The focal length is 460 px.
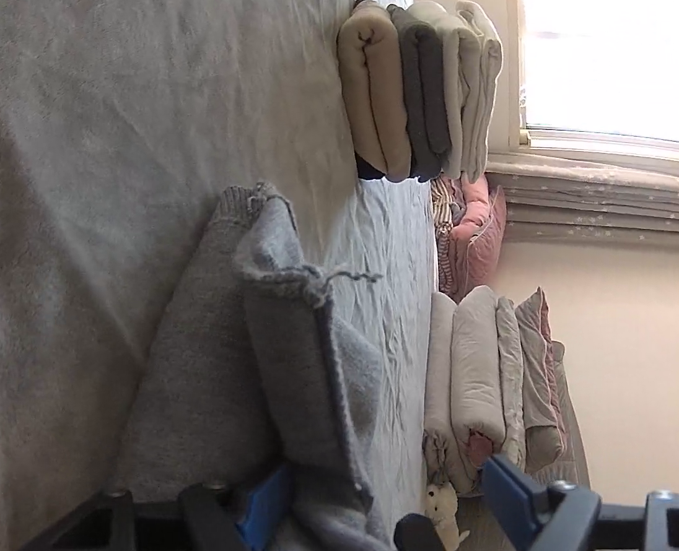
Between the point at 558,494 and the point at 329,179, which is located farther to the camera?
the point at 329,179

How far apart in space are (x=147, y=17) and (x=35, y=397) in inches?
5.22

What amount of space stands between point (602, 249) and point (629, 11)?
159.6cm

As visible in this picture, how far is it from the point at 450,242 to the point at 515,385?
100.5 centimetres

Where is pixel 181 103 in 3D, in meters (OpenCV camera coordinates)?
(-0.065, -0.072, 0.174)

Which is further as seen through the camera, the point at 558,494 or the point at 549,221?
the point at 549,221

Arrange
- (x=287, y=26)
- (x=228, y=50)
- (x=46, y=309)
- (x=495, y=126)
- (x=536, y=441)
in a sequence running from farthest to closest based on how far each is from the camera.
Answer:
(x=495, y=126) > (x=536, y=441) > (x=287, y=26) > (x=228, y=50) > (x=46, y=309)

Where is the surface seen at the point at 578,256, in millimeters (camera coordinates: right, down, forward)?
(1533, -167, 2721)

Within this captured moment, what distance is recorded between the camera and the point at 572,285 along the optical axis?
8.296 feet

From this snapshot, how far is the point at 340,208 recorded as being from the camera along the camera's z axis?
16.49 inches

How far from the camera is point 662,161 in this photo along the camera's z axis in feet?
7.60

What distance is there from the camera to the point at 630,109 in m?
2.34

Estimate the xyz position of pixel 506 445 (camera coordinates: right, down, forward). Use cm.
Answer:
(49.3, 49.6, 124.2)

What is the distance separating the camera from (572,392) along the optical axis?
1978 mm

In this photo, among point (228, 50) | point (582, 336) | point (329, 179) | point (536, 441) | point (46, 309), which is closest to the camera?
point (46, 309)

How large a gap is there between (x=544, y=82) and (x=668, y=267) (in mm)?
1440

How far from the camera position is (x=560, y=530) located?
69mm

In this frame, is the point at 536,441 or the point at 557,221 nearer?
the point at 536,441

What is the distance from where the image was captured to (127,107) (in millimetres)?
139

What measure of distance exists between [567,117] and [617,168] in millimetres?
436

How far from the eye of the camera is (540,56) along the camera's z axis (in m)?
2.29

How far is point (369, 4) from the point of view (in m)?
0.46

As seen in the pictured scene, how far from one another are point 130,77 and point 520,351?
5.030 feet
